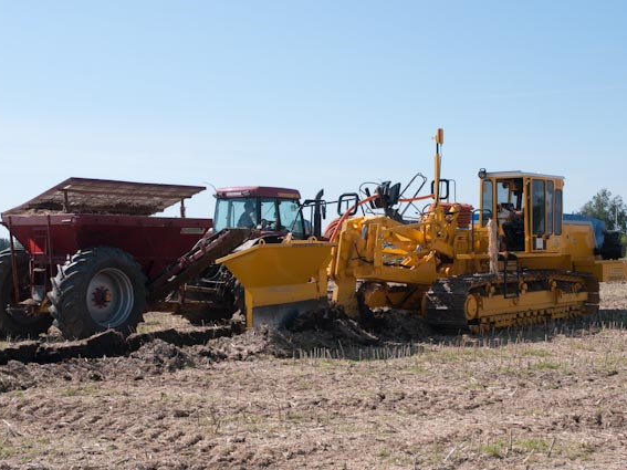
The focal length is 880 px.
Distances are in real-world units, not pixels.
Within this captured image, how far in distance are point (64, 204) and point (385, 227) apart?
453 cm

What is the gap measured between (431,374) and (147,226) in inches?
194

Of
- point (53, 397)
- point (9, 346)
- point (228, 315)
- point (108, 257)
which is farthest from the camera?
point (228, 315)

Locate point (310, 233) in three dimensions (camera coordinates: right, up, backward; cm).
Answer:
(-5, 2, -1444)

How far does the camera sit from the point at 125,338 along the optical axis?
9864 mm

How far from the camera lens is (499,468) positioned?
5.42m

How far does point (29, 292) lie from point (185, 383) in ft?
15.0

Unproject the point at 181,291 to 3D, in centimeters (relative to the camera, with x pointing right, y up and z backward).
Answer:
(-185, -79, -1233)

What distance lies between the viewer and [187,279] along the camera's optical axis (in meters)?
12.0

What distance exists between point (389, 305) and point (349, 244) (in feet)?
5.43

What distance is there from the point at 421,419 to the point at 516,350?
431 cm

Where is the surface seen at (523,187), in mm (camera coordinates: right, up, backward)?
(3447, 780, -14359)

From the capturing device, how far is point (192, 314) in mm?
13182

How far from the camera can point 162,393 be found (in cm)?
768

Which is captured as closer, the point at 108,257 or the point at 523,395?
the point at 523,395

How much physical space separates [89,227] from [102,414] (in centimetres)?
484

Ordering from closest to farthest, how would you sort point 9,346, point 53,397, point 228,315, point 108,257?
point 53,397, point 9,346, point 108,257, point 228,315

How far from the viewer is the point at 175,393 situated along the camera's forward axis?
25.3ft

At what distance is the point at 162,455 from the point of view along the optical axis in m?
5.69

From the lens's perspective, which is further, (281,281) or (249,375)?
(281,281)

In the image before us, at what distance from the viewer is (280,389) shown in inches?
310

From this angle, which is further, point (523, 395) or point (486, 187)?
point (486, 187)

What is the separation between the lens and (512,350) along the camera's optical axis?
10.7 meters
